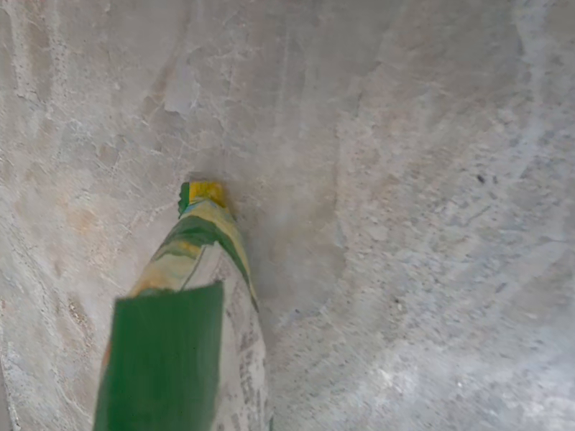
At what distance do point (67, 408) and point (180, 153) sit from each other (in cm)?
16.3

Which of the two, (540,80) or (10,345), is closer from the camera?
(540,80)

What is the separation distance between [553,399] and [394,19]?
11.5 cm

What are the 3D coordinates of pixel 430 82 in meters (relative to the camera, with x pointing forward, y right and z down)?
(0.160, 0.037, -0.034)

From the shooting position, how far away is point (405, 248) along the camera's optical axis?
0.568 feet

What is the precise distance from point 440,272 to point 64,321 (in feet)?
0.583

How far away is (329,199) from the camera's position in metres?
0.176

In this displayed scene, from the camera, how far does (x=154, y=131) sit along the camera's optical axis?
19.1cm

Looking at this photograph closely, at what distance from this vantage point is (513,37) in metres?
0.153

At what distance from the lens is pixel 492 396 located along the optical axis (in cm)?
17.7

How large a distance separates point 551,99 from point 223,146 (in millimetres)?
93

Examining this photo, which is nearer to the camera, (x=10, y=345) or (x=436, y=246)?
(x=436, y=246)

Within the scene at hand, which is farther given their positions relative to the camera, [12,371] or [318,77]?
[12,371]

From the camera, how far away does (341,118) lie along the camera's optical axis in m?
0.169

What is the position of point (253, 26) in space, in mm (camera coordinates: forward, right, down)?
(170, -13, -58)

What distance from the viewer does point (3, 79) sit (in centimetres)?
21.0

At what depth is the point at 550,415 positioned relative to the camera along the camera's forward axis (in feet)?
0.569
